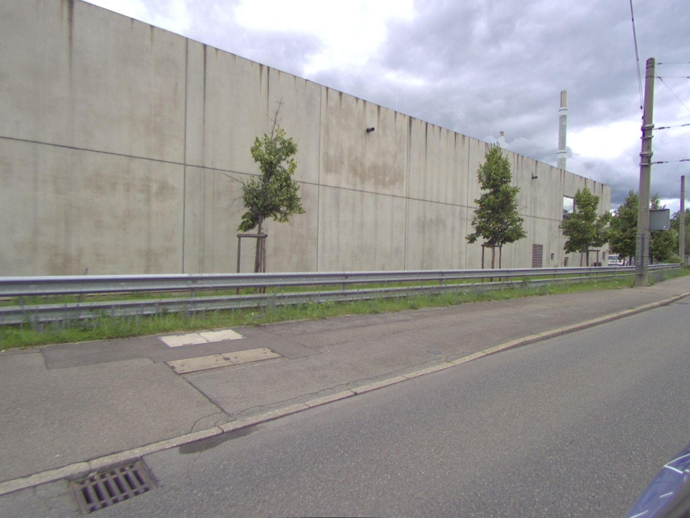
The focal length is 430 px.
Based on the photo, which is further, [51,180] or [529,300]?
[529,300]

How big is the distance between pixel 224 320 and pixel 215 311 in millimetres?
471

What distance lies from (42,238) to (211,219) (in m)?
4.48

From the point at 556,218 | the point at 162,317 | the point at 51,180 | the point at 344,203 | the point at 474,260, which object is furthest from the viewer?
the point at 556,218

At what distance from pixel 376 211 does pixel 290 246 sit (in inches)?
184

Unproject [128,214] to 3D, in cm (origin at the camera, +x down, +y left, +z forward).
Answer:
(-118, 598, 1167)

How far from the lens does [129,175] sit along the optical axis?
1165 centimetres

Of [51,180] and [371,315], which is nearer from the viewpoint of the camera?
[371,315]

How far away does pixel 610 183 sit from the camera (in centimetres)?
3862

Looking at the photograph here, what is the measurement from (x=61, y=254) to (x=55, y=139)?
9.01 ft

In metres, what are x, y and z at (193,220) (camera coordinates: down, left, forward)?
(-1.12, 4.63, 12.91)

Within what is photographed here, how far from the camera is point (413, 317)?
946cm

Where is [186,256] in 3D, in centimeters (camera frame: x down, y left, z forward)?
(-9, 479, 1283)

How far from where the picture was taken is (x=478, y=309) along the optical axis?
11078mm

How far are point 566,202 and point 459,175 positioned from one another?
551 inches

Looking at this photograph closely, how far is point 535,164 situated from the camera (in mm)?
28442

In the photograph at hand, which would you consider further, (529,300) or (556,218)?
(556,218)

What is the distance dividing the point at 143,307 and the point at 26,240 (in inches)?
185

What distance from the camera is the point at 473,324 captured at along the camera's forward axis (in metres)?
8.96

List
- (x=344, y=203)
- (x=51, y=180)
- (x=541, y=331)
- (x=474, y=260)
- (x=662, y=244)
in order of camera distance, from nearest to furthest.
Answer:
(x=541, y=331), (x=51, y=180), (x=344, y=203), (x=474, y=260), (x=662, y=244)

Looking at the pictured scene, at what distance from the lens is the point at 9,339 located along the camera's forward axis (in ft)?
19.4

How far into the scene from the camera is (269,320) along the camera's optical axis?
840 cm

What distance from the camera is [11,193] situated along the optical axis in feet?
32.5
